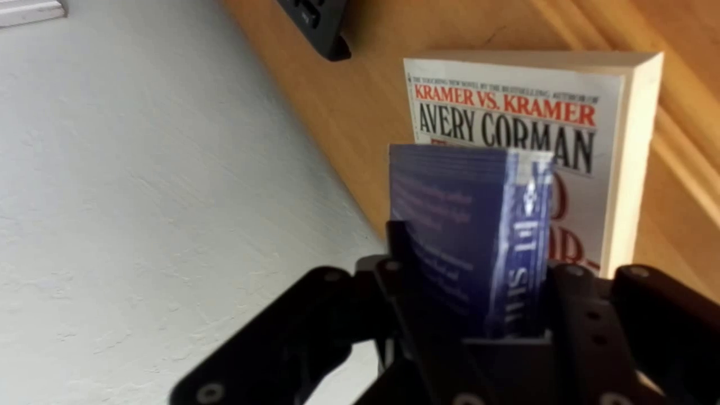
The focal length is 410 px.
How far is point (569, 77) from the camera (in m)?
0.14
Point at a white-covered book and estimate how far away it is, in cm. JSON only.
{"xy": [566, 103], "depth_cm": 14.4}
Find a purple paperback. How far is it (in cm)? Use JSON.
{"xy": [468, 192], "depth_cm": 12.0}
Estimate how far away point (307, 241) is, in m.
0.35
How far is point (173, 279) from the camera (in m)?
0.31
